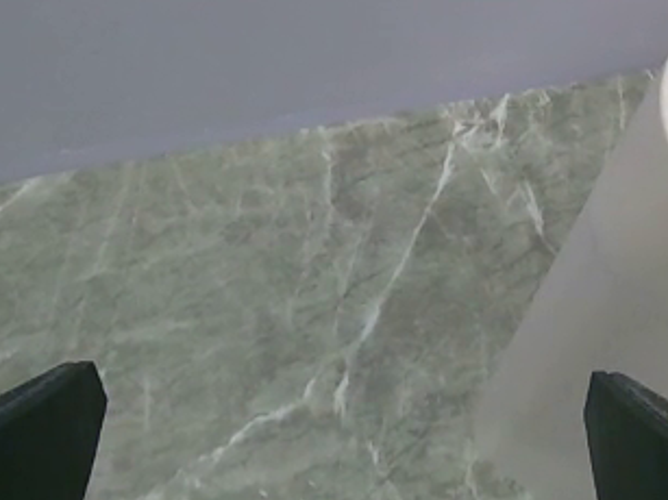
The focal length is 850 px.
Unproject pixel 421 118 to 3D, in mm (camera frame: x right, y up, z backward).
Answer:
(49, 74, -482)

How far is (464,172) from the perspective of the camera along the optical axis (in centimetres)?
46.7

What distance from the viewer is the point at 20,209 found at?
46.4 cm

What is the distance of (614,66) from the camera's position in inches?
19.07

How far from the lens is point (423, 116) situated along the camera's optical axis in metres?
0.48

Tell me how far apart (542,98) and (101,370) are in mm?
283

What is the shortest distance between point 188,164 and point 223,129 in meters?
0.03

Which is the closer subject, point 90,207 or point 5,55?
point 5,55

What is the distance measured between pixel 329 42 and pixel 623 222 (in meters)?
0.28

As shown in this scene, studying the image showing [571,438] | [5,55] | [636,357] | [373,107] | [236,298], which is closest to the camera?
[636,357]

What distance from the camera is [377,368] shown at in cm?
42.4

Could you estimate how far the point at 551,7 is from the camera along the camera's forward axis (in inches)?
17.06

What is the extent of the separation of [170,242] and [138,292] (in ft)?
0.10

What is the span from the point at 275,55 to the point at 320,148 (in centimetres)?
6.5

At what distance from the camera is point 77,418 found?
13.9 centimetres

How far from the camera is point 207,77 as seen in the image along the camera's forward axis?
17.17 inches

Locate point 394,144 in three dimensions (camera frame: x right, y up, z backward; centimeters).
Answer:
(3.4, 5.8, -47.5)

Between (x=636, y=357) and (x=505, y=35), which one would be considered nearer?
(x=636, y=357)

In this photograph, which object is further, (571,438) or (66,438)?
(571,438)

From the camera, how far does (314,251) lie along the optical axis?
0.45 m

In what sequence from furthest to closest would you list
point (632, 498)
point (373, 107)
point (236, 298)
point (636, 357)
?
1. point (373, 107)
2. point (236, 298)
3. point (636, 357)
4. point (632, 498)

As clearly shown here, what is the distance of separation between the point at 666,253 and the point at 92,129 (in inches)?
13.72

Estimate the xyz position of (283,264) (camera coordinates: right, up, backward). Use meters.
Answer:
(-0.026, -0.008, -0.448)
